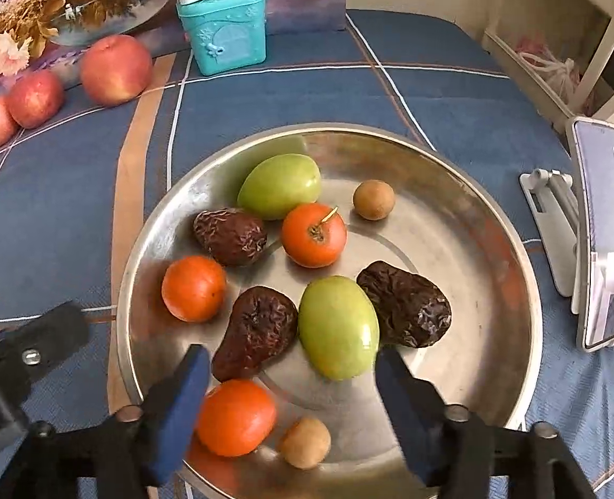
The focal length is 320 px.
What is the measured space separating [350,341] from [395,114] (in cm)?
19.9

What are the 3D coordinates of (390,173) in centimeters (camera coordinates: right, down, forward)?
(5.5, -5.0, 20.3)

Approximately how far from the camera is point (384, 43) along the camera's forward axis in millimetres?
312

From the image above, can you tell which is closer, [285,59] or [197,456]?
[197,456]

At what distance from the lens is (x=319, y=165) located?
207 millimetres

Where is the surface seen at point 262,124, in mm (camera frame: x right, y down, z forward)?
(-33, -96, 233)

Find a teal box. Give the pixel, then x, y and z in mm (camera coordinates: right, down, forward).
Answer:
(228, 32), at (-68, -200, 240)

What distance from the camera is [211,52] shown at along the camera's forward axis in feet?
0.83

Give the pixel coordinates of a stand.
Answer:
[604,231]

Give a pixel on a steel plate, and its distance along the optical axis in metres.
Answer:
[475, 243], 0.182 metres

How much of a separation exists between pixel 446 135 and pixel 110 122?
300 mm

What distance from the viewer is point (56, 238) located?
19.3 cm

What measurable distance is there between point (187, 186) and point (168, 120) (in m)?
0.11

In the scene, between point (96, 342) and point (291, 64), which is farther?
point (291, 64)

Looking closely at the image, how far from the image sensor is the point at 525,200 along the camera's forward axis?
21.6cm

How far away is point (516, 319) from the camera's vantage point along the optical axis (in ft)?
0.49

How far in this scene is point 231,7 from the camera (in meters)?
0.22

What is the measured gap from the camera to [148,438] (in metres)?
0.06

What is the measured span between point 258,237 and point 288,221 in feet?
0.06

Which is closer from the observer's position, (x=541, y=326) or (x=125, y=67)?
(x=541, y=326)
